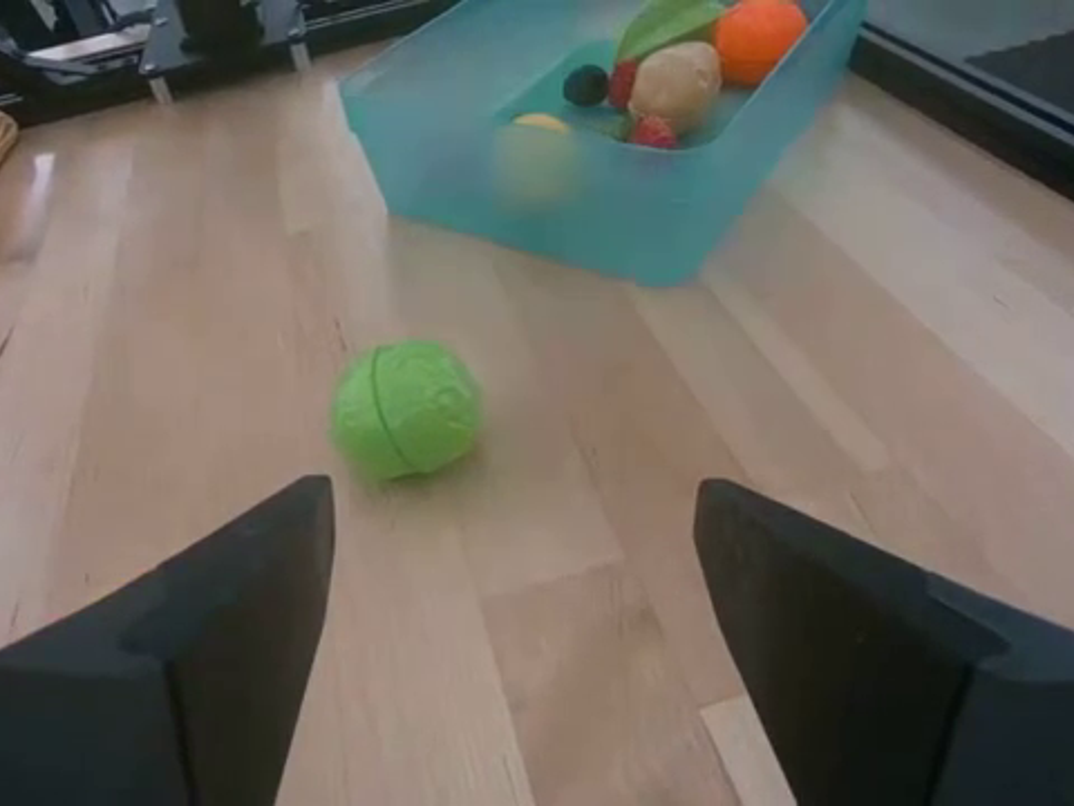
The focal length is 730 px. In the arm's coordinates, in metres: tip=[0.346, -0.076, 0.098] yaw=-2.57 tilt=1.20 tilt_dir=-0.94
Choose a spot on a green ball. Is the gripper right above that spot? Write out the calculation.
Green ball: pixel (408, 395)
Spot straight below the gripper: (563, 788)
Offset right in the picture ≈ -0.038 m
Offset up in the picture ≈ 0.110 m
Picture right, in the arm's axes = (cos(yaw), sin(yaw)) = (cos(-2.57), sin(-2.57)) = (-0.841, -0.541)
Picture up, in the arm's axes = (-sin(yaw), cos(yaw)) = (0.541, -0.841)
Move = offset right × picture right + offset up × picture up = -0.038 × (-0.841, -0.541) + 0.110 × (0.541, -0.841) = (0.091, -0.072) m
Goal = tip + move = (0.346, -0.076) + (0.091, -0.072) = (0.437, -0.148) m
Distance to move = √(0.091² + (-0.072)²) = 0.116 m
Lined up (within 0.02 m)? 0.116 ≥ 0.02, so no
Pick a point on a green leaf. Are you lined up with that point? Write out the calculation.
Green leaf: pixel (652, 32)
Spot straight below the gripper: (563, 788)
Offset right in the picture ≈ 0.094 m
Offset up in the picture ≈ 0.381 m
Picture right, in the arm's axes = (cos(yaw), sin(yaw)) = (cos(-2.57), sin(-2.57)) = (-0.841, -0.541)
Picture up, in the arm's axes = (-sin(yaw), cos(yaw)) = (0.541, -0.841)
Move = offset right × picture right + offset up × picture up = 0.094 × (-0.841, -0.541) + 0.381 × (0.541, -0.841) = (0.127, -0.371) m
Goal = tip + move = (0.346, -0.076) + (0.127, -0.371) = (0.473, -0.447) m
Distance to move = √(0.127² + (-0.371)²) = 0.392 m
Lined up (within 0.02 m)? 0.392 ≥ 0.02, so no
